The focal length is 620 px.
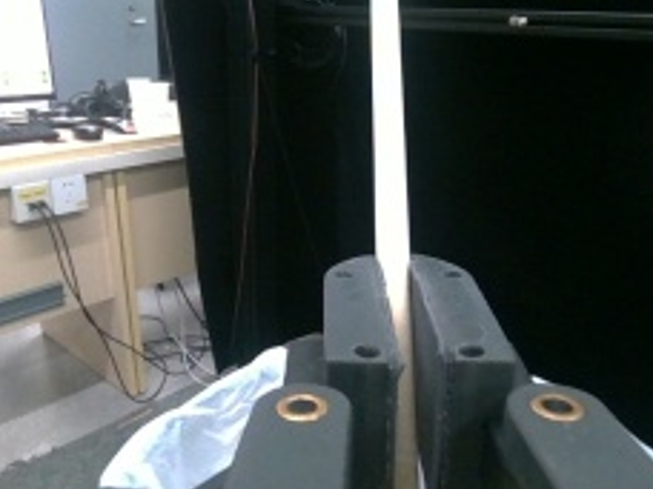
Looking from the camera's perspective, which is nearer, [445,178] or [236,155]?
[445,178]

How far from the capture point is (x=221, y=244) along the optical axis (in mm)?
1517

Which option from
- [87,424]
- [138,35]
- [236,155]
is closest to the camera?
[236,155]

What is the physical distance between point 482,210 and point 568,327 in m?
0.279

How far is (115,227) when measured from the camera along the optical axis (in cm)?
159.3

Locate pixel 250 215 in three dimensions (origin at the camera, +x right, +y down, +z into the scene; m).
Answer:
(-0.178, -0.066, 1.467)

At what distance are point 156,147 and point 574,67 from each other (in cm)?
101.6

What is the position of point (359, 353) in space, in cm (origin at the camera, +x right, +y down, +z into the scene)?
(0.4, 1.4, 8.1)

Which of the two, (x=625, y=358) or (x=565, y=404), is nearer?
(x=565, y=404)

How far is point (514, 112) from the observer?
45.14 inches

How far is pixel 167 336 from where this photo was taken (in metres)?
2.055

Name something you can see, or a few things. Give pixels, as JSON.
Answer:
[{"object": "stick", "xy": [388, 104]}]

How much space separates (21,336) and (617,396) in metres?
1.830

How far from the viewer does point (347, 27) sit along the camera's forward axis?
4.433ft

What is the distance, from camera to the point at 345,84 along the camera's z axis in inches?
55.41

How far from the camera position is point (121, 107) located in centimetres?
180.4

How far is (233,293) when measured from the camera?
1588 millimetres

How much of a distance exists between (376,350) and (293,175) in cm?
142.8
